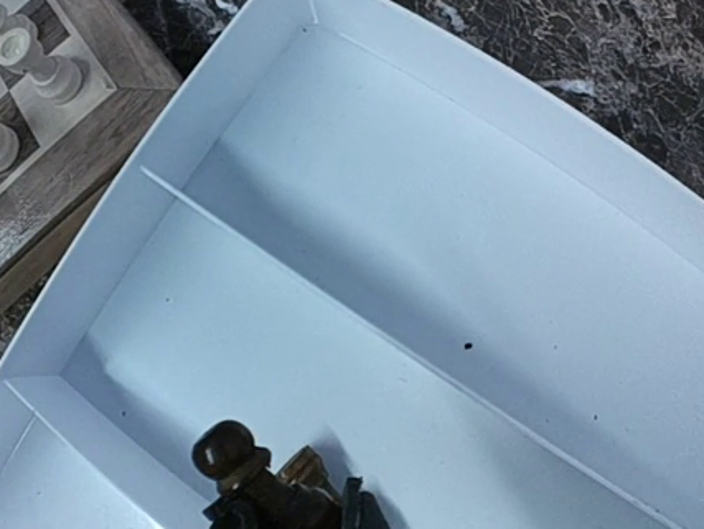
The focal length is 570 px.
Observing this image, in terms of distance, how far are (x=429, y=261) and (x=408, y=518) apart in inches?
3.24

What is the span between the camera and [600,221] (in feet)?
0.574

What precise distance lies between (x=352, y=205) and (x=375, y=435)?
73 mm

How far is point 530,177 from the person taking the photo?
0.178 meters

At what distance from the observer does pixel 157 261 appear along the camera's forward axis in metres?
0.182

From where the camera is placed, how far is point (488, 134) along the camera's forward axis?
0.594 ft

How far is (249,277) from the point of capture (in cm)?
18.0

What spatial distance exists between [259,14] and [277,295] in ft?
0.292

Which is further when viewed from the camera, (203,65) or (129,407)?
(129,407)

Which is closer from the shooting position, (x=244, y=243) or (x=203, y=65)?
(x=203, y=65)

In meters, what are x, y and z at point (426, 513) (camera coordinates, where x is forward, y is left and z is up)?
(0.167, -0.025, -0.079)

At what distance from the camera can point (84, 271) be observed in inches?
6.26

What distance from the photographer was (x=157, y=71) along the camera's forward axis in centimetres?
16.7

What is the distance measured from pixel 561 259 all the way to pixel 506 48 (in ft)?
0.251

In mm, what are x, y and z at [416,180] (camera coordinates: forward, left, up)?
(181, -21, 27)

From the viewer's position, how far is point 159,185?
0.170m

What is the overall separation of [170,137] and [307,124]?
0.048 metres

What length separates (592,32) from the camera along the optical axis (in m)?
0.185

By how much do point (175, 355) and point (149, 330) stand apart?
0.041 feet

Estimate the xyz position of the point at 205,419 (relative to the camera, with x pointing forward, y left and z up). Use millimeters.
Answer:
(175, 47, -51)

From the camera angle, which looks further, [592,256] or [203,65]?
[592,256]
